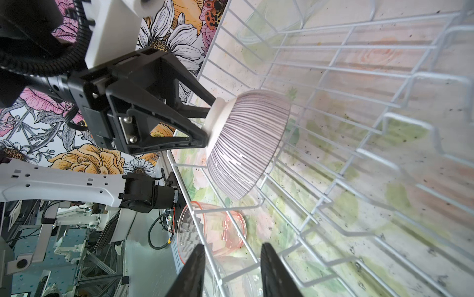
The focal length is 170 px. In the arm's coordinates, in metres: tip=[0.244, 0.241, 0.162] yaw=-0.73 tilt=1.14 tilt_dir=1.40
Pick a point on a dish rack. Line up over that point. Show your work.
Dish rack: at (366, 184)
Where the gripper would land: (331, 242)
Offset right in the image: about 0.047 m
Offset up in the image: about 0.053 m
Image right, in the arm's axes = (cos(yaw), sin(yaw)) = (cos(-0.73), sin(-0.73)) = (0.745, -0.667)
Image up, in the arm's axes = (-sin(yaw), cos(yaw)) = (0.667, 0.745)
Move = offset right * image right + offset up * image up = 0.047 * (0.745, -0.667) + 0.053 * (0.667, 0.745) = (0.070, 0.008) m
New position = tip + move = (0.244, 0.241) + (0.070, 0.008) = (0.314, 0.249) m
Length of the move = sqrt(0.070^2 + 0.008^2) = 0.070 m
Lined up already (within 0.02 m)? 0.070 >= 0.02, so no
